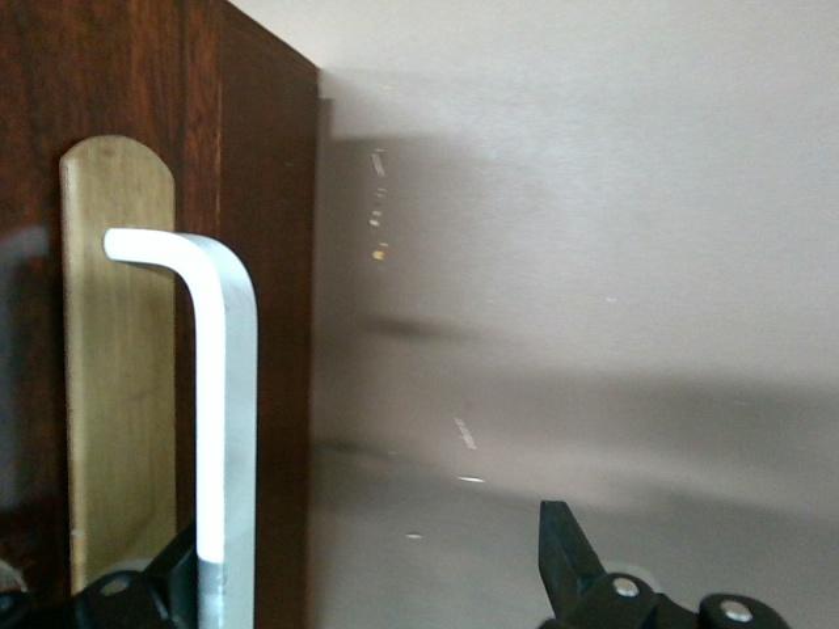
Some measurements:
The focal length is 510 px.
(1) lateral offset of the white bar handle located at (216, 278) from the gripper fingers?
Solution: 1.5 in left to line up with the white bar handle located at (216, 278).
